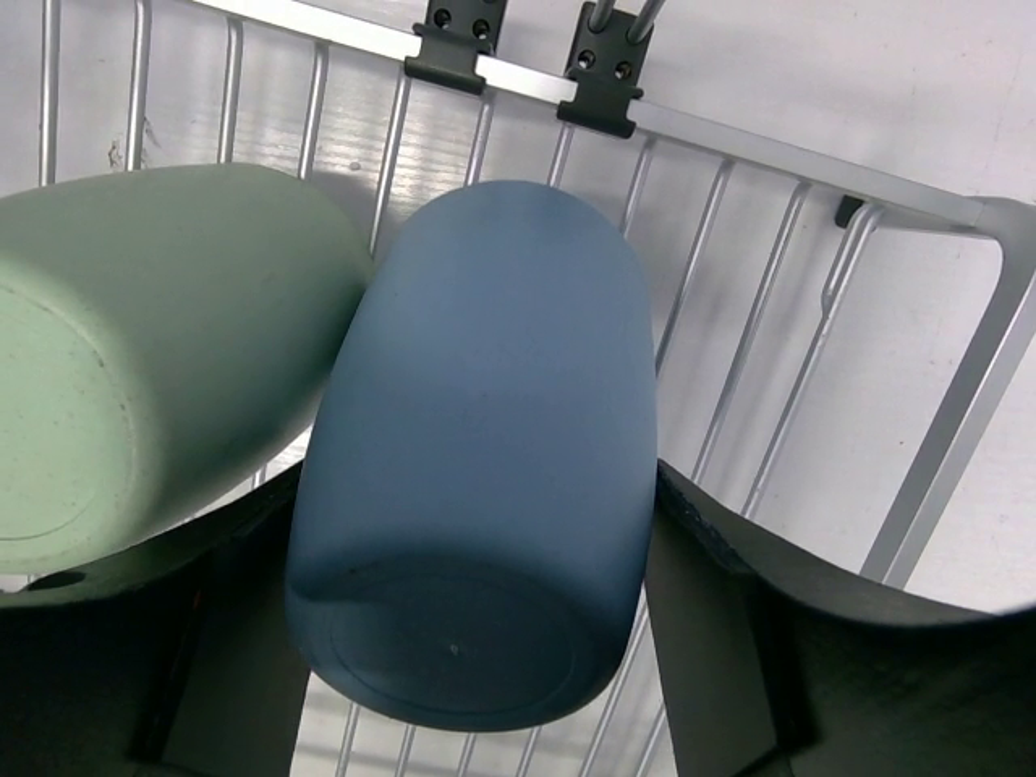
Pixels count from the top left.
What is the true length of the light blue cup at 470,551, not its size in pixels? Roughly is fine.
approximately 5 in

